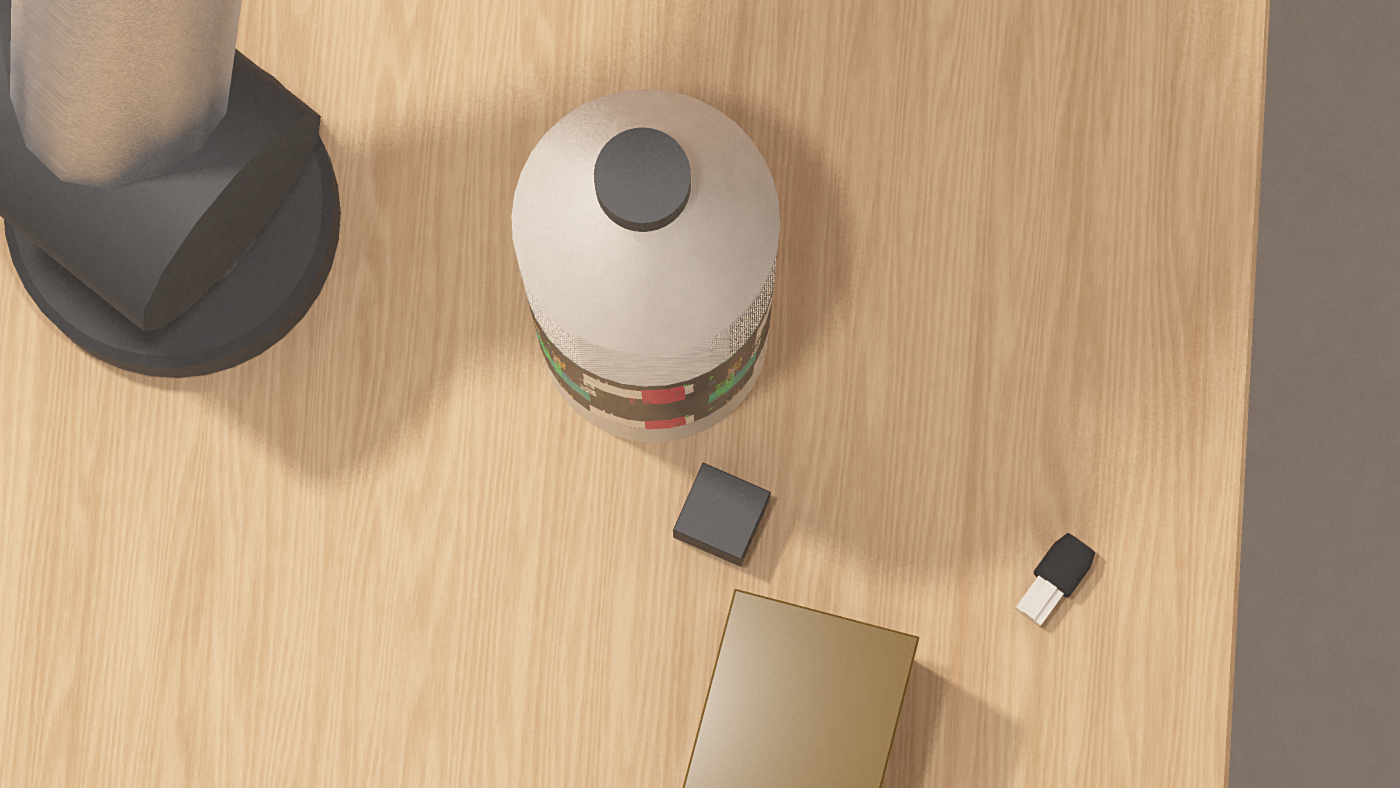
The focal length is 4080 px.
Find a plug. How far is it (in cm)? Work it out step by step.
Pixel: (1056, 577)
Opposite edges: (1027, 617), (1081, 542)
Span in the image = sqrt((1081 - 1027)**2 + (617 - 542)**2) = 92 px
Physical span ~ 3.5 cm
Distance = focal length * physical span / span in the image = 4080 * 3.5 / 92 = 155.2 cm
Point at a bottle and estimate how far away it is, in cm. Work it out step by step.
Pixel: (648, 261)
Opposite edges: (526, 294), (778, 235)
Span in the image = sqrt((778 - 526)**2 + (294 - 235)**2) = 259 px
Physical span ~ 8.5 cm
Distance = focal length * physical span / span in the image = 4080 * 8.5 / 259 = 133.9 cm
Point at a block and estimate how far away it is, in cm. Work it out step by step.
Pixel: (721, 514)
Opposite edges: (705, 551), (737, 477)
Span in the image = sqrt((737 - 705)**2 + (551 - 477)**2) = 81 px
Physical span ~ 3.0 cm
Distance = focal length * physical span / span in the image = 4080 * 3.0 / 81 = 151.1 cm
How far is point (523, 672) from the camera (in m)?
1.549
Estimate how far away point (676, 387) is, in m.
1.418
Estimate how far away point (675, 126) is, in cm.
130.8
